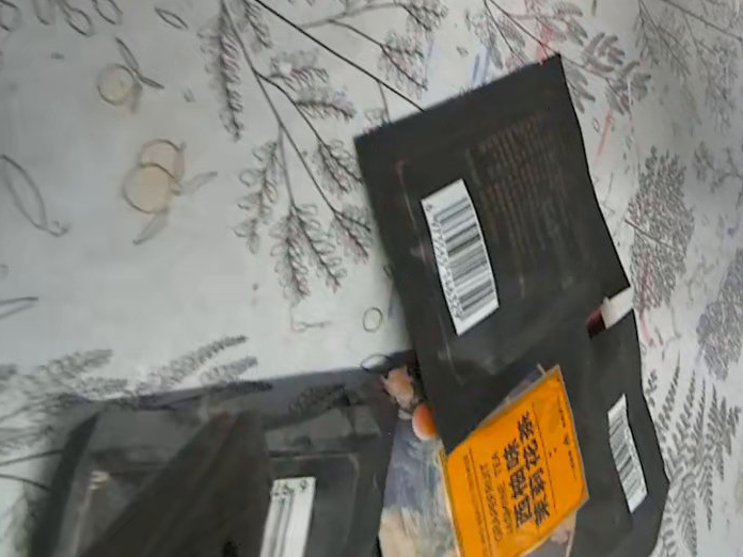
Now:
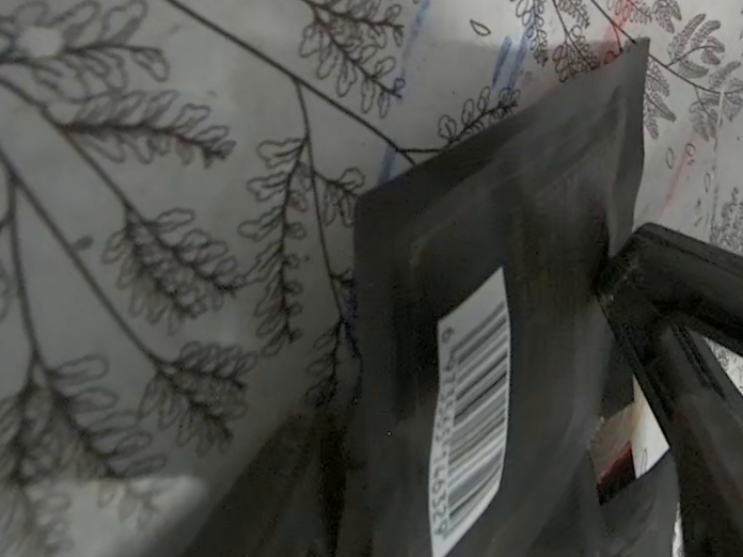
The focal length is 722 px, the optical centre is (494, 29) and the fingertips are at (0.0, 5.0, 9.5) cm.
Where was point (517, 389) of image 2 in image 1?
[492, 248]
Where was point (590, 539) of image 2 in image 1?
[584, 354]
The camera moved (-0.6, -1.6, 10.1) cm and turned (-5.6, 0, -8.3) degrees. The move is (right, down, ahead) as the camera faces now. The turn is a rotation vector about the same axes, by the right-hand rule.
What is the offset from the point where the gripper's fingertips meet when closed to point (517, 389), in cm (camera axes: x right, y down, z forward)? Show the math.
Match in image 1: (492, 248)
Lens distortion: small
Corrected for the turn = (492, 248) rotated by (5.6, 0, 8.3) degrees = (466, 171)
Parallax in y = 171 - 389 = -218 px
Pixels from centre = 171 - 29 = 142 px
Depth = (focal length * move down - pixels from centre * move ahead) / parallax = (722 * (-1.6) - 142 * 10.1) / (-218) = (-1155.2 - 1434.2) / (-218) = -2589.4 / (-218) = 11.9 cm
Right of the camera: about 0.4 cm
Down from the camera: about 5.6 cm
From the fingertips = (right, down, depth) - fingertips = (0.4, 5.6, 11.9) - (0.0, 5.0, 9.5) = (0.4, 0.6, 2.4) cm
If I closed now, would that point be between the fingertips? no
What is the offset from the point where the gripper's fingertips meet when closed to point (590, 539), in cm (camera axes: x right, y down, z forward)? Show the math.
Match in image 1: (584, 354)
Lens distortion: small
Corrected for the turn = (584, 354) rotated by (5.6, 0, 8.3) degrees = (540, 282)
Parallax in y = 282 - 539 = -257 px
Pixels from centre = 282 - 29 = 253 px
Depth = (focal length * move down - pixels from centre * move ahead) / parallax = (722 * (-1.6) - 253 * 10.1) / (-257) = (-1155.2 - 2555.3) / (-257) = -3710.5 / (-257) = 14.4 cm
Right of the camera: about 1.9 cm
Down from the camera: about 9.5 cm
From the fingertips = (right, down, depth) - fingertips = (1.9, 9.5, 14.4) - (0.0, 5.0, 9.5) = (1.9, 4.5, 4.9) cm
If I closed now, would that point be between the fingertips? no
